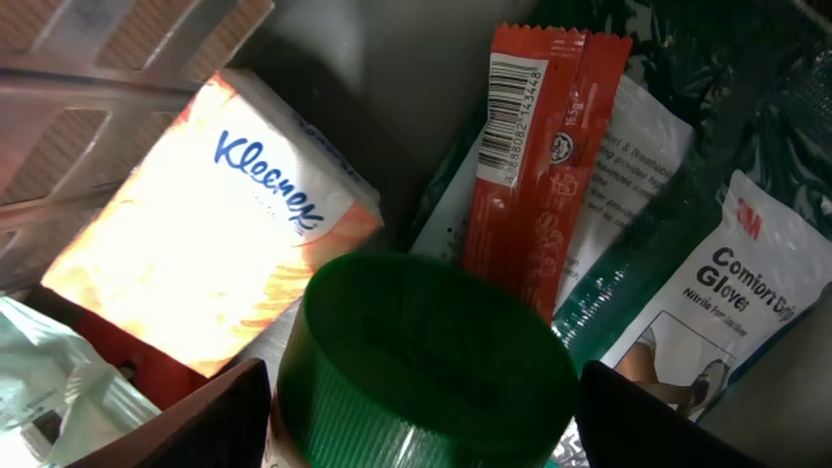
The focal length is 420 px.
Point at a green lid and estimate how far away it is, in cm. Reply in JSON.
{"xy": [429, 381], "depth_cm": 8.1}
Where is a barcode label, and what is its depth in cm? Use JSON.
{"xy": [515, 77], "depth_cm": 10.8}
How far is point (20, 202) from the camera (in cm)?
8.4
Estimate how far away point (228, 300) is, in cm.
11.3
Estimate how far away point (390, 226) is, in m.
0.132
